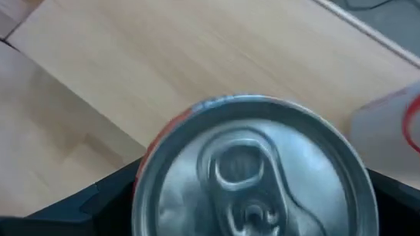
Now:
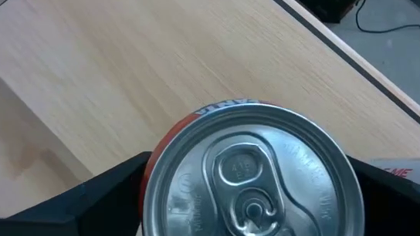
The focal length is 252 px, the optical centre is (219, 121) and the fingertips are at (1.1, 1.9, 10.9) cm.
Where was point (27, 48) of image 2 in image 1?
[64, 42]
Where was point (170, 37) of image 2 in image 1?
[190, 20]
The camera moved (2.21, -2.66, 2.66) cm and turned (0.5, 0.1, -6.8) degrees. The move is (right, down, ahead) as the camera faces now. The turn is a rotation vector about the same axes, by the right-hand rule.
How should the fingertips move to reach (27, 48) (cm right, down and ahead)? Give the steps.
In image 1: (64, 42)
Lens distortion: small
Without the rotation = (64, 42) rotated by (-0.5, -0.1, 6.8) degrees = (74, 27)
Shift in x = 74 − 27 = 47 px
Pixels from centre = 74 − 219 = -145 px
Depth = (focal length × move right − pixels from centre × move ahead) / shift = (252 × 2.21 − (-145) × 2.66) / 47 = (556.92 − (-385.7)) / 47 = 942.62 / 47 = 20.1 cm
Right of the camera ≈ -15.6 cm
Down from the camera ≈ -6.0 cm
From the fingertips = (right, down, depth) − fingertips = (-15.6, -6.0, 20.1) − (1.1, 1.9, 10.9) = (-16.7, -7.9, 9.2) cm
If I closed now, would that point be between the fingertips? no
